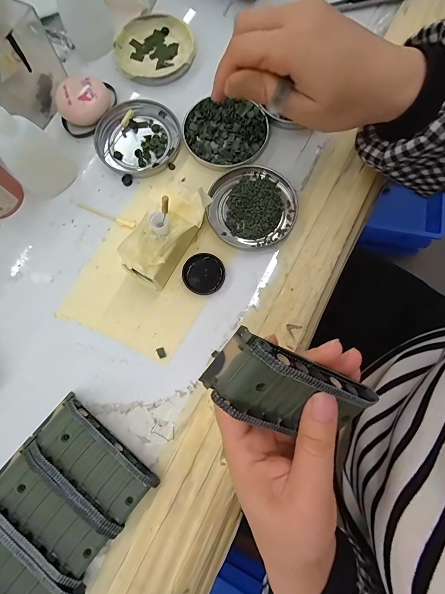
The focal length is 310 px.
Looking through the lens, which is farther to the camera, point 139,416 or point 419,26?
point 419,26

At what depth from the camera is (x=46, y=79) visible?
0.29m

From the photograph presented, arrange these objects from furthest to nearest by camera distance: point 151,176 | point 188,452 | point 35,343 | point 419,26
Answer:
point 419,26, point 151,176, point 35,343, point 188,452

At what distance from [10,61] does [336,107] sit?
260 millimetres

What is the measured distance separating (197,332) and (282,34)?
21.1cm

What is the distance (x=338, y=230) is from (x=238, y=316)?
119mm

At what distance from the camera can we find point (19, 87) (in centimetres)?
28.0

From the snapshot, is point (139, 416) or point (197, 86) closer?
point (139, 416)

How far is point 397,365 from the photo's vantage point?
33.9 cm

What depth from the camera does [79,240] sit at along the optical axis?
0.28 metres

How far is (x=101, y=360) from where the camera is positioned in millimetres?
254

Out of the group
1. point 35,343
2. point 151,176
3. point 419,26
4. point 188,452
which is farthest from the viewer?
point 419,26

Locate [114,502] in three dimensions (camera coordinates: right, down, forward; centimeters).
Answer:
(-7.8, 14.8, 21.8)

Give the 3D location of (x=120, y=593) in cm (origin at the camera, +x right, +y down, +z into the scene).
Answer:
(-7.1, 20.5, 20.8)

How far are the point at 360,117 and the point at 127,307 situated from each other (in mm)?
228

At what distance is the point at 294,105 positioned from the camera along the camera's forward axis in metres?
0.22

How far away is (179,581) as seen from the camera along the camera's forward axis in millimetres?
211

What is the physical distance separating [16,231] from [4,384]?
0.444ft

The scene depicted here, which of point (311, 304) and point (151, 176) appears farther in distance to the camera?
point (151, 176)

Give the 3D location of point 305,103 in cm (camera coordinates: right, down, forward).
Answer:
(5.8, -13.4, 21.6)

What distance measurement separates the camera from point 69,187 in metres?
0.29

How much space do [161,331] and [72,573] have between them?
17.8 cm

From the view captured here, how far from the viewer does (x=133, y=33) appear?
0.33 metres
